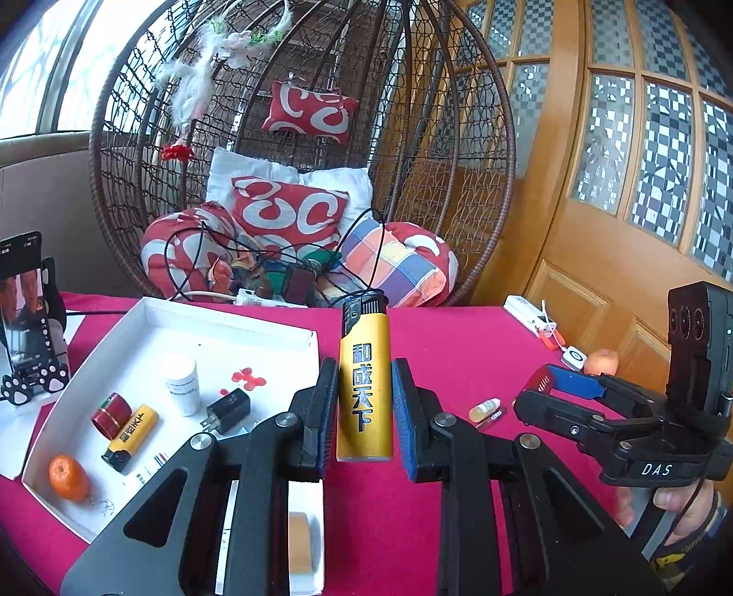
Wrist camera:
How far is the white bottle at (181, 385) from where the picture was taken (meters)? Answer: 0.202
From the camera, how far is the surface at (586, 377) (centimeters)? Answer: 16.4
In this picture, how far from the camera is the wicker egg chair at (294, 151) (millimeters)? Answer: 911
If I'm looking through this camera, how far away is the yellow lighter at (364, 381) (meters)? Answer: 0.113
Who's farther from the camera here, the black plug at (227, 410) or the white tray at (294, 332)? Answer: white tray
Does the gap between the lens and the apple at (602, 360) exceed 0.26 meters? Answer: yes
